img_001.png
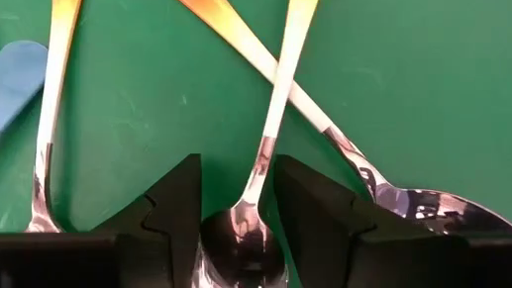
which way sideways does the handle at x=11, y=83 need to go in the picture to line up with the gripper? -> right
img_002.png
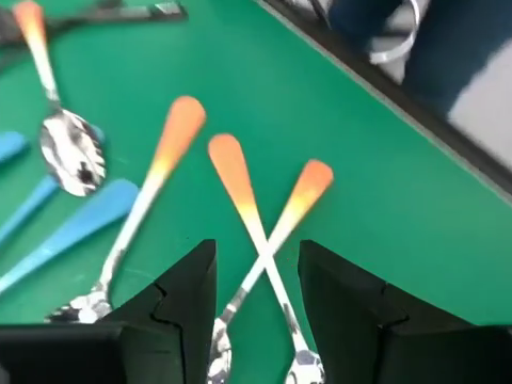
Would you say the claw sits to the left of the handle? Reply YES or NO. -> NO
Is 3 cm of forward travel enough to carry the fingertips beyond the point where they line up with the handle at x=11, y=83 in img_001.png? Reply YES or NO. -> YES
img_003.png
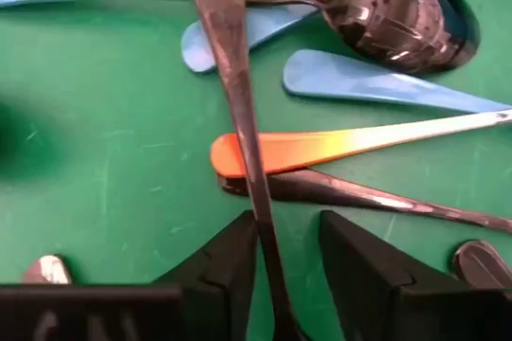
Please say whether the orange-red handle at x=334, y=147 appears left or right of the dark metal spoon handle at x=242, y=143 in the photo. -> right
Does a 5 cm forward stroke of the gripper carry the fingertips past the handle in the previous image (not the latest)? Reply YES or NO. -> NO
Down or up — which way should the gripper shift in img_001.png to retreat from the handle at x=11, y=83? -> down
